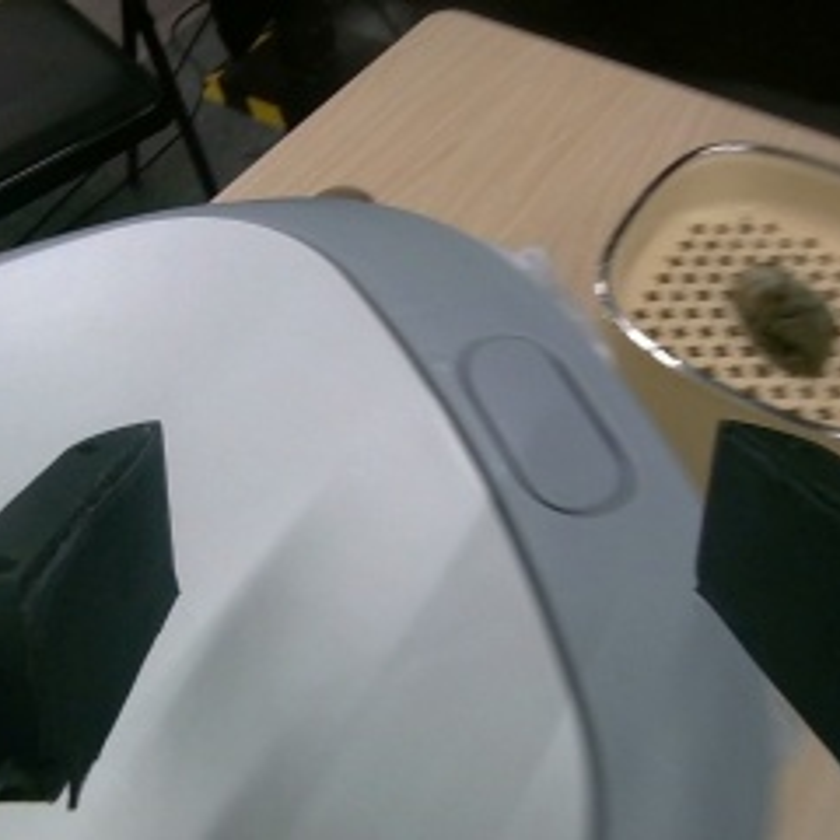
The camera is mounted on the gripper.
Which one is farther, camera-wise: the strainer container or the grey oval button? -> The strainer container.
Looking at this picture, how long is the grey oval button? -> 4.2 cm.
